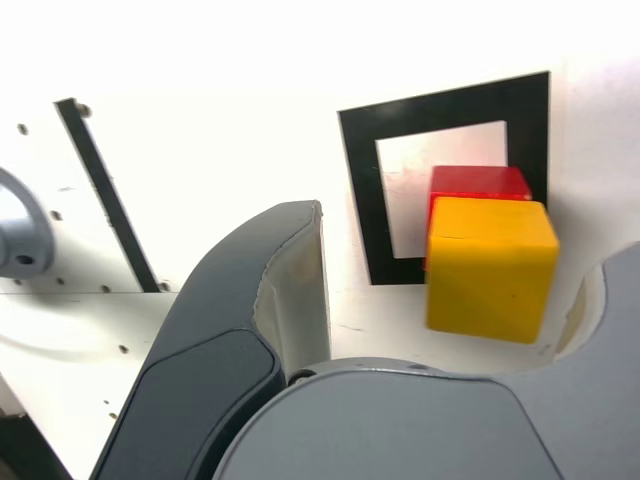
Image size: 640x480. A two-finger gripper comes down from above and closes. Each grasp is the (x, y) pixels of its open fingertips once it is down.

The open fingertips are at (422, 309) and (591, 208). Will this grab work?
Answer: Yes

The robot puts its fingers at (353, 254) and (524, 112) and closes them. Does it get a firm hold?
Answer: No

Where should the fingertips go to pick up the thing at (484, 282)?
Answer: [[404, 243], [565, 256]]

